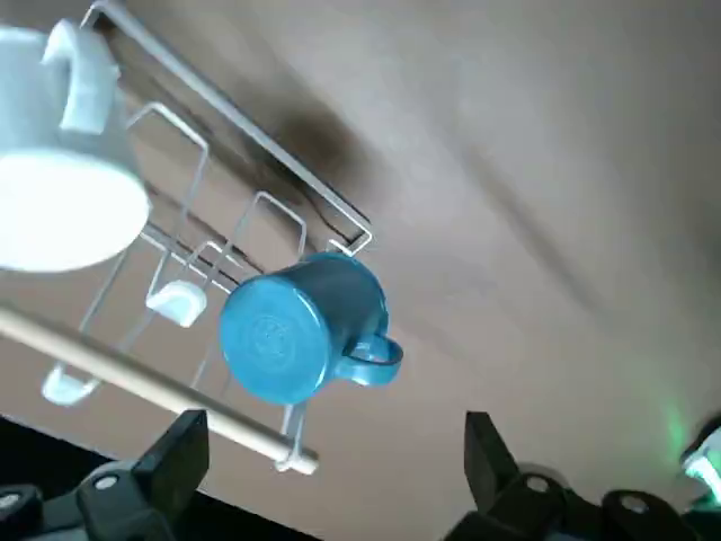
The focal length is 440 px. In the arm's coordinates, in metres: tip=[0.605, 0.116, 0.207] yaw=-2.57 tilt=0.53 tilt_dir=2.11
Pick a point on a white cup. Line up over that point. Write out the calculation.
White cup: at (61, 192)
Spot straight below the gripper: (359, 173)
Error right in the picture ≈ -0.098 m
Error up in the picture ≈ 0.067 m (measured in the arm's xy plane; from this camera angle, the point appears below the landing spot)
Picture right, in the arm's axes = (cos(yaw), sin(yaw)) = (cos(-2.57), sin(-2.57)) = (-0.841, -0.541)
Picture up, in the arm's axes = (-sin(yaw), cos(yaw)) = (0.541, -0.841)
Move = error right · picture right + error up · picture up = -0.098 · (-0.841, -0.541) + 0.067 · (0.541, -0.841) = (0.119, -0.003) m
Goal = tip + move = (0.605, 0.116) + (0.119, -0.003) = (0.724, 0.113) m
Length of the move = √(0.119² + (-0.003)²) = 0.119 m
Lined up already (within 0.02 m)? 0.119 ≥ 0.02, so no
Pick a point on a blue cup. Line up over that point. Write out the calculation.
Blue cup: at (302, 327)
Spot straight below the gripper: (359, 173)
Error right in the picture ≈ -0.020 m
Error up in the picture ≈ -0.004 m
Picture right, in the arm's axes = (cos(yaw), sin(yaw)) = (cos(-2.57), sin(-2.57)) = (-0.841, -0.541)
Picture up, in the arm's axes = (-sin(yaw), cos(yaw)) = (0.541, -0.841)
Move = error right · picture right + error up · picture up = -0.020 · (-0.841, -0.541) + (-0.004) · (0.541, -0.841) = (0.015, 0.014) m
Goal = tip + move = (0.605, 0.116) + (0.015, 0.014) = (0.620, 0.130) m
Length of the move = √(0.015² + 0.014²) = 0.021 m
Lined up already (within 0.02 m)? 0.021 ≥ 0.02, so no
